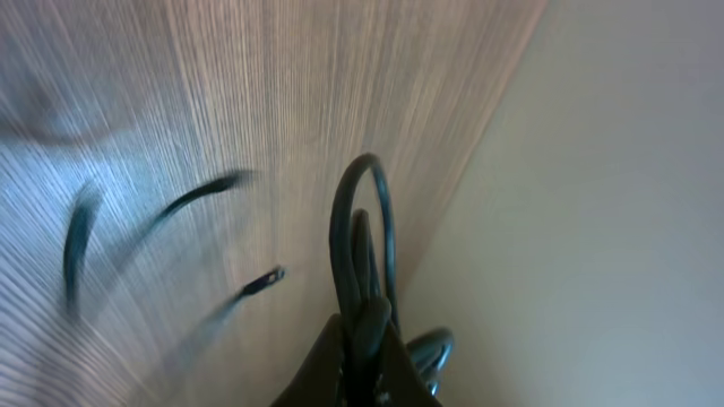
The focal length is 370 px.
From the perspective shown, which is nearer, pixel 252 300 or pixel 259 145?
pixel 259 145

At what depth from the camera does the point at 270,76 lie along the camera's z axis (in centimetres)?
25.3

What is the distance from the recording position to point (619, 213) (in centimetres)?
42.3

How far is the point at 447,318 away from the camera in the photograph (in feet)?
2.533

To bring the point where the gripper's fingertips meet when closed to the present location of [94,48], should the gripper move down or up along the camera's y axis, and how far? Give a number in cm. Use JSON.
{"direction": "up", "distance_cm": 11.1}

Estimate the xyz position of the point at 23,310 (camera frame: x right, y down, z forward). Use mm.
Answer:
(-240, 75, 257)

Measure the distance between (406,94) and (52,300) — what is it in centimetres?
33.8

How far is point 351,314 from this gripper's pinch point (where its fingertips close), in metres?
0.014

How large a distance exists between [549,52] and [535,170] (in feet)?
0.485

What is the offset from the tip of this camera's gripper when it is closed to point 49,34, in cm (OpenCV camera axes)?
(-14.2, -11.1, 7.0)

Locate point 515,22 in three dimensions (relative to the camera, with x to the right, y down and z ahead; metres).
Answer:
(0.164, -0.197, 0.391)

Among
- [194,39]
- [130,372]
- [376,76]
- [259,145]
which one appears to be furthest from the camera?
[130,372]

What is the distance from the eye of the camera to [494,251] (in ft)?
1.972

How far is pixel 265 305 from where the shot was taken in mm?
486

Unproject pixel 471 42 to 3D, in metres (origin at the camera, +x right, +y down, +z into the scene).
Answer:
(0.108, -0.163, 0.367)

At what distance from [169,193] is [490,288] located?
0.544m

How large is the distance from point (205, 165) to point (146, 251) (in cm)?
9.0

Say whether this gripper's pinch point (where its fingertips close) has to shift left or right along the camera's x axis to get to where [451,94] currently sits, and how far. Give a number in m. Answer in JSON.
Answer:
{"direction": "right", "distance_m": 0.100}

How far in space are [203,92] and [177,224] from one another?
0.117m

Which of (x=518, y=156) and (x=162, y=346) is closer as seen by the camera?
(x=162, y=346)

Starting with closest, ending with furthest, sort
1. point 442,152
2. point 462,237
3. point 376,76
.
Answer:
point 376,76
point 442,152
point 462,237

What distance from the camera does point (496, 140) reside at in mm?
525

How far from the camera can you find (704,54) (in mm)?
319

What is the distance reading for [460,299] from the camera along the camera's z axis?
0.716 meters

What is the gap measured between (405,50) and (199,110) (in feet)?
0.588

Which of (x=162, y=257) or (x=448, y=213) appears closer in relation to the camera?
(x=162, y=257)

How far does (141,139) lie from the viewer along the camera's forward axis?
226mm
